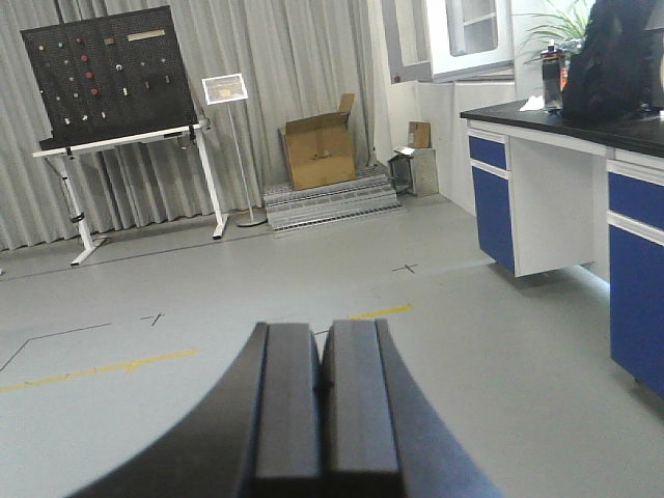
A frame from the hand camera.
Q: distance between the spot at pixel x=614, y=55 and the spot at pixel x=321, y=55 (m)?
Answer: 3.09
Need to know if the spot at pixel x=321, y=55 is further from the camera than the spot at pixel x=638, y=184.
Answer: Yep
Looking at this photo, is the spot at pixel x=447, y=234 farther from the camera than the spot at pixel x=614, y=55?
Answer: Yep
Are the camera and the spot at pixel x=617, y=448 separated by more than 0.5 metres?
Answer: Yep
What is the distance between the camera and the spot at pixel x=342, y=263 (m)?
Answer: 2.85
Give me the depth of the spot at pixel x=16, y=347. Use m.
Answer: 2.48
